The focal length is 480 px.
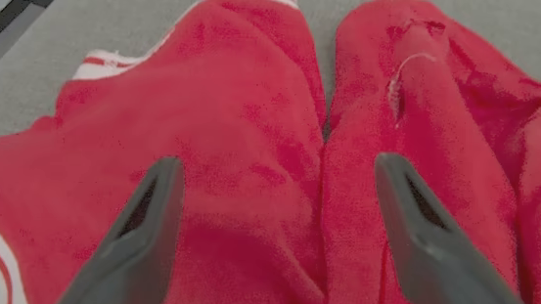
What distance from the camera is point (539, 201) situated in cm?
15.9

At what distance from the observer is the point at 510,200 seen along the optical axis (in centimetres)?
16.4

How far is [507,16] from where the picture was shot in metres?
0.27

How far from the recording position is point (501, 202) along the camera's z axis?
0.533 feet
